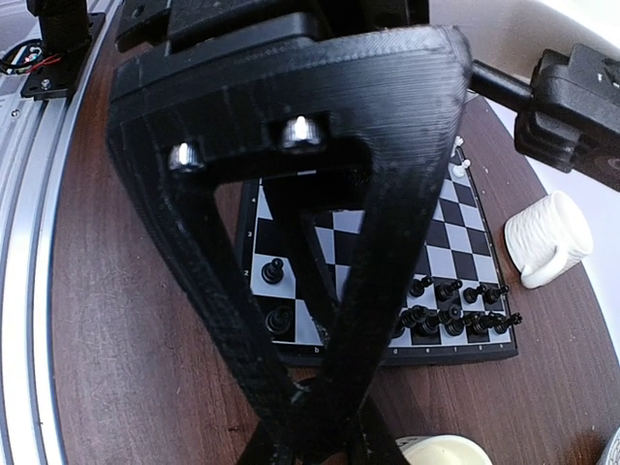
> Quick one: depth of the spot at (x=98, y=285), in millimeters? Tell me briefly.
The distance from the camera to the spot at (x=98, y=285) is 199 mm.
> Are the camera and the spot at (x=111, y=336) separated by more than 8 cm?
yes
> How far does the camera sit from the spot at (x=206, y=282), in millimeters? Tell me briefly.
The spot at (x=206, y=282) lies at roughly 57 mm from the camera.
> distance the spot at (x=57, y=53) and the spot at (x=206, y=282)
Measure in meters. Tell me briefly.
A string stretched from the spot at (x=57, y=53) to the spot at (x=206, y=282) would measure 0.416 m.
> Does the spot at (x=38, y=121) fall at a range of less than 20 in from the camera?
yes
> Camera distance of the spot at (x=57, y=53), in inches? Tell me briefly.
In camera coordinates, the spot at (x=57, y=53) has a depth of 10.5 in.
